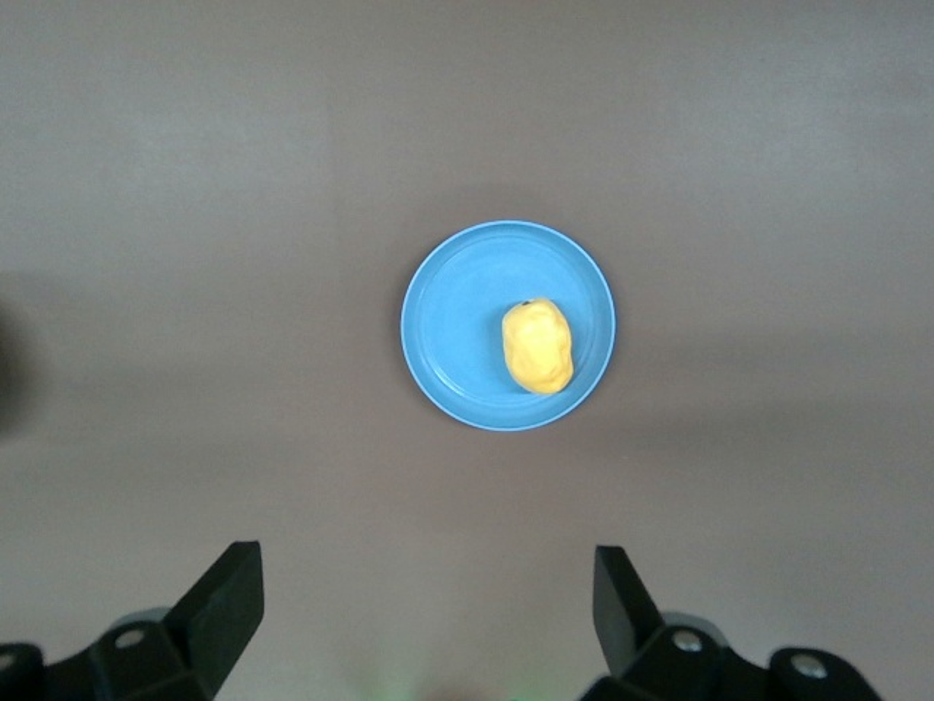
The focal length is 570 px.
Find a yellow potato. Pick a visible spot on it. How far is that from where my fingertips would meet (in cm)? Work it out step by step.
Where the fingertips would meet: pixel (433, 558), depth ≈ 16.4 cm
Yellow potato: pixel (536, 332), depth ≈ 50.3 cm
Forward = object depth - fingertip depth = 50.3 - 16.4 = 33.9 cm
Right of the fingertips ≈ 6.9 cm
Down from the fingertips ≈ -7.8 cm
Straight-line distance = √(forward² + right² + down²) = √(33.9² + 6.9² + (-7.8)²) = 35.5 cm
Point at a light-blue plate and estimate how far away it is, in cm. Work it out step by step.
Pixel: (493, 266)
Opposite edges: (402, 325), (615, 325)
Apparent size = 615 - 402 = 213 px
Physical size ≈ 20.0 cm
Distance from the camera = focal length · physical size / apparent size = 570 · 20.0 / 213 = 53.5 cm
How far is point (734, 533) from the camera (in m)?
0.586
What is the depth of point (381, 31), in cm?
48.9
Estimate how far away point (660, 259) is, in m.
0.532
